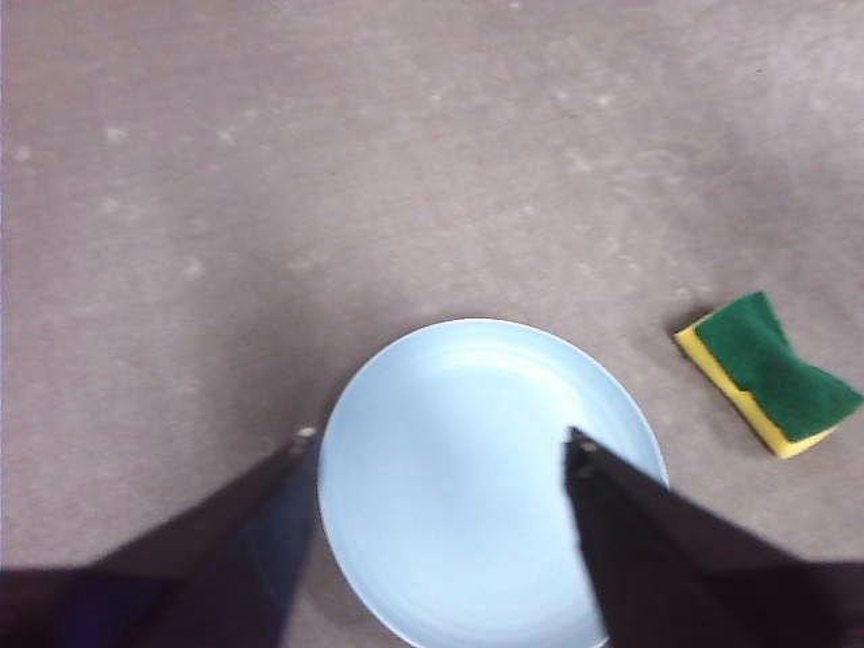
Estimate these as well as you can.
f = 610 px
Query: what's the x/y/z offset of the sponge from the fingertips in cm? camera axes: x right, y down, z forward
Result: (22.4, 2.2, 26.1)
